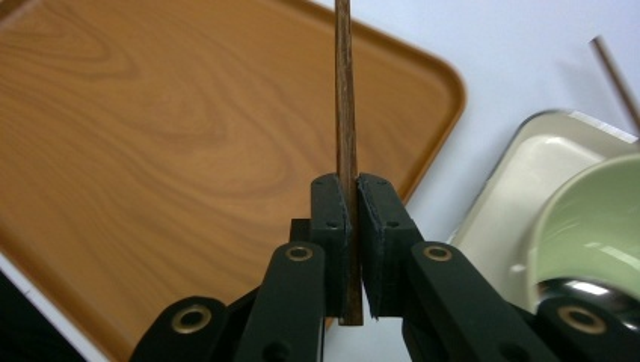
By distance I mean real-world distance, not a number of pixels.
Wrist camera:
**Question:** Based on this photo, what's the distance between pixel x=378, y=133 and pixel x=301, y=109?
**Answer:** 5.6 centimeters.

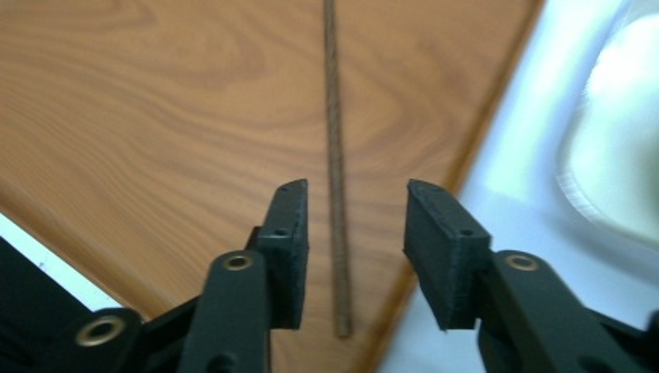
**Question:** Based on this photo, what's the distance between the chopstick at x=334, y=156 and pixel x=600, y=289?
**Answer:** 12.3 centimeters.

